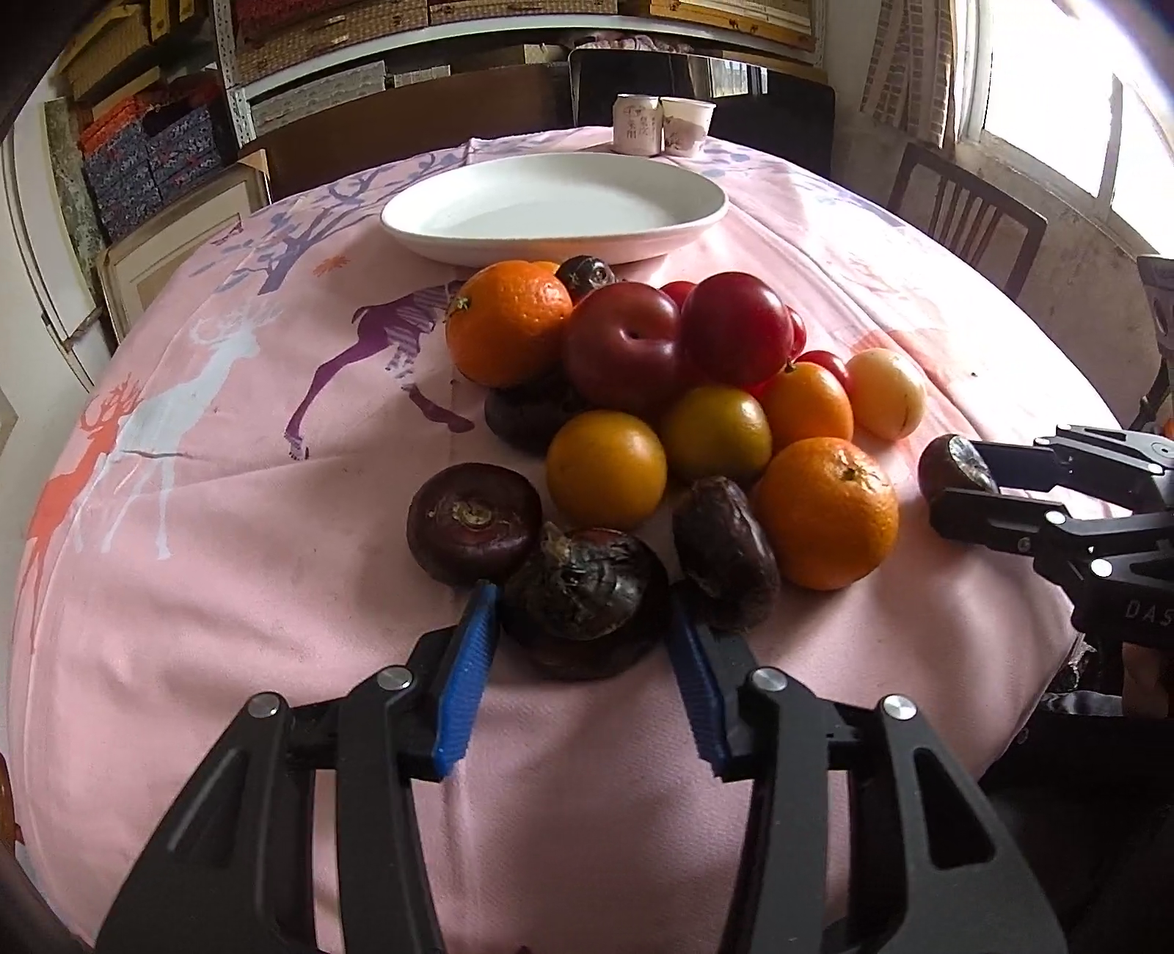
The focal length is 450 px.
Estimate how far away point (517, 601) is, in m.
0.109
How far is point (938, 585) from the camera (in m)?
0.115
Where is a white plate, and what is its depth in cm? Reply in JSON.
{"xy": [556, 207], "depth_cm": 31.9}
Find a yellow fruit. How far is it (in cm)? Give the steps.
Position in the image: (605, 461)
Edges: (546, 464), (666, 475)
Apparent size = √((666 − 546)² + (475 − 464)²) = 121 px
True size ≈ 3.4 cm
Distance from the camera = focal length × true size ÷ apparent size = 450 × 3.4 ÷ 121 = 12.6 cm
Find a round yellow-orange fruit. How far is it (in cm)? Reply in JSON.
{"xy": [825, 501], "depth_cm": 10.7}
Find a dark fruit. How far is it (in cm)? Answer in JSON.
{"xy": [727, 561], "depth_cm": 9.8}
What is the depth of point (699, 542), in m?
0.102
